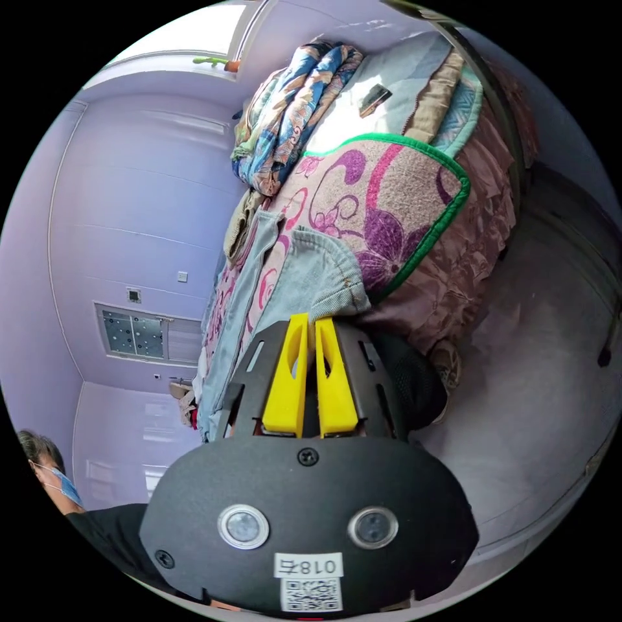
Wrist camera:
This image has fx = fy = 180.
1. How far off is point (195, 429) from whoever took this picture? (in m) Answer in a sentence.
The distance between the lens and point (195, 429) is 2.31 m.
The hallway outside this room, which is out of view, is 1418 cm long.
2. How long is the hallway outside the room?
The hallway is 1418 cm long.
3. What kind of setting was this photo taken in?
A bedroom
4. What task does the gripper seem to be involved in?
Handling a denim garment
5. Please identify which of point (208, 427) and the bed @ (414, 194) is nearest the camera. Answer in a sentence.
When point (208, 427) and the bed @ (414, 194) are compared by distance to the camera, the closer is the bed @ (414, 194).
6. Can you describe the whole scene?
A black gripper with yellow fingers reaches toward a light blue denim garment on a bed covered with a purple floral cloth edged in green. A bundled patterned quilt lies further along the bed, and the walls are pale purple. At the lower left, part of a person wearing a face mask is visible.
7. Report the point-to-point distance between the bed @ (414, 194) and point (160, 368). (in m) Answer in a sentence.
The bed @ (414, 194) and point (160, 368) are 3.27 m apart.
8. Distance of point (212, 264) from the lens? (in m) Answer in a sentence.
The image puts point (212, 264) at a depth of 1.71 m.
